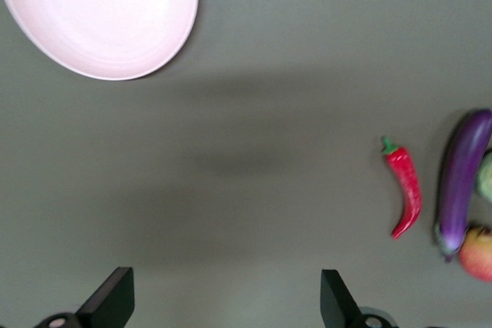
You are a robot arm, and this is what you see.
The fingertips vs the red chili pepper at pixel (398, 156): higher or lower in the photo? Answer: Lower.
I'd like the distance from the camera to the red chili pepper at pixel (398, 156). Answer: 42.2 centimetres.
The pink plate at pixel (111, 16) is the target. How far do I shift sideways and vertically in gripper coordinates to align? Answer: Left by 14.4 centimetres, up by 20.0 centimetres.
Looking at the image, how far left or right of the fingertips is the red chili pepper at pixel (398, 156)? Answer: Right by 20.9 centimetres.
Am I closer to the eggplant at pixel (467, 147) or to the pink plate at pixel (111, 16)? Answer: The pink plate.
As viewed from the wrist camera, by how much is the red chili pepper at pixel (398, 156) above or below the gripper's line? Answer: Up by 3.8 centimetres.
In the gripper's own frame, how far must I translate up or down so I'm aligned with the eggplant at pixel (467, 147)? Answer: Up by 5.1 centimetres.
